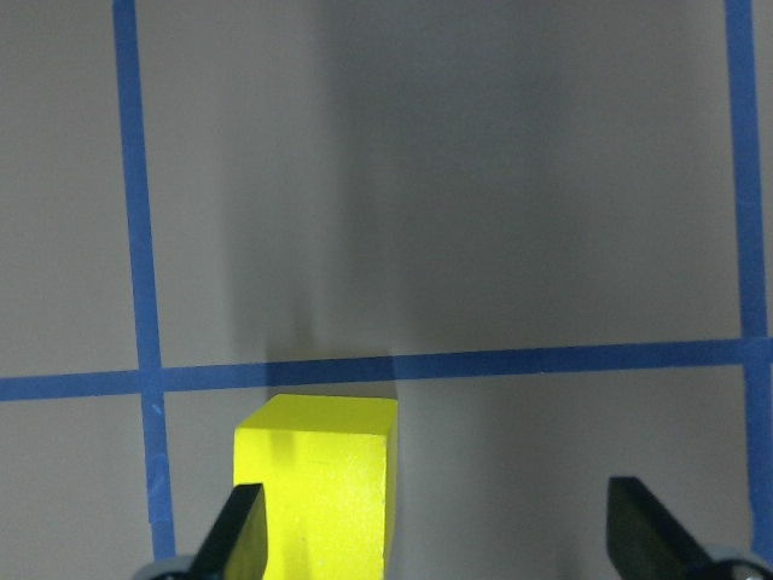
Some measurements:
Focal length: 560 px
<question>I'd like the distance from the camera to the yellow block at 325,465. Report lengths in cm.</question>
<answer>17.6 cm</answer>
